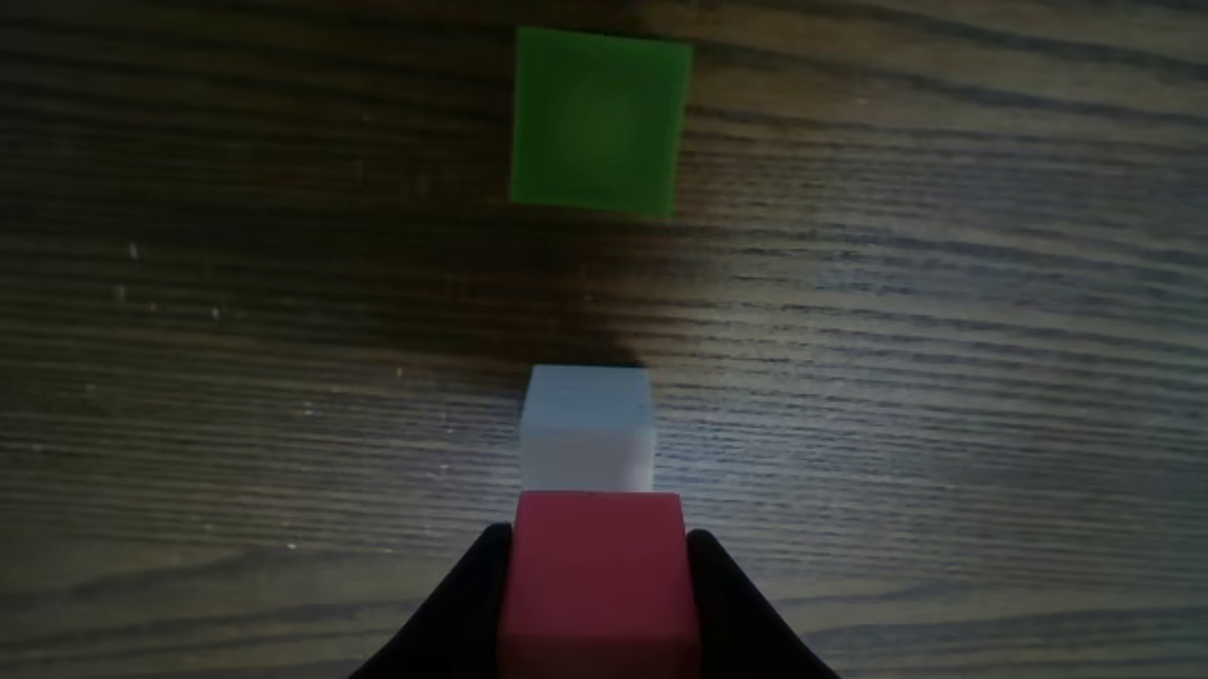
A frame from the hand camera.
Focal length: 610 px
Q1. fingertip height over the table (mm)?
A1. 49 mm.

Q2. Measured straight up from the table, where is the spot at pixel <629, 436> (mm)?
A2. 24 mm.

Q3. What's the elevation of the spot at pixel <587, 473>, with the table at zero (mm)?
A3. 25 mm.

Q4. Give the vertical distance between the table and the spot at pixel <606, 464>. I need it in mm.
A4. 25 mm.

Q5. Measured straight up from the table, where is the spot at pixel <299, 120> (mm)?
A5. 0 mm.

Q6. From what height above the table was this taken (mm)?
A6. 125 mm.

